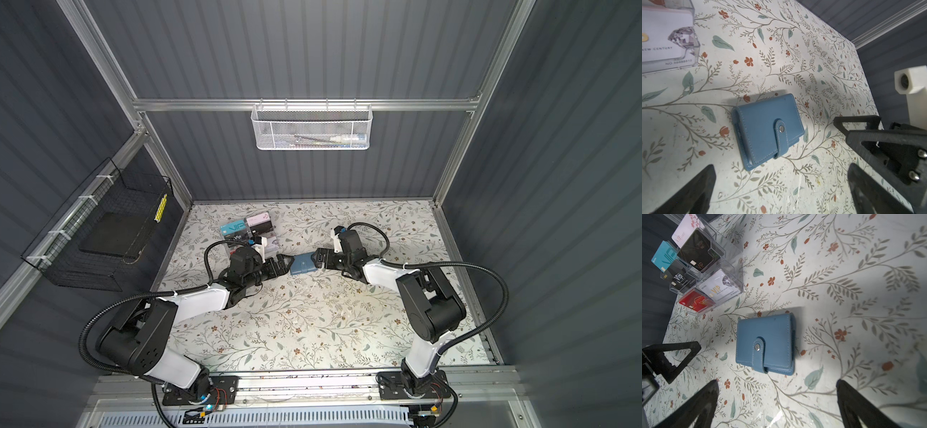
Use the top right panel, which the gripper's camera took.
What is the forward (approach-axis) distance from the jaw tips to the closed card holder at 768,132? [centimeters] Format: JSON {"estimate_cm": 7.7}
Is the closest approach of the TCP's axis to the closed card holder at 768,132 within 5 cm? Format: JSON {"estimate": true}
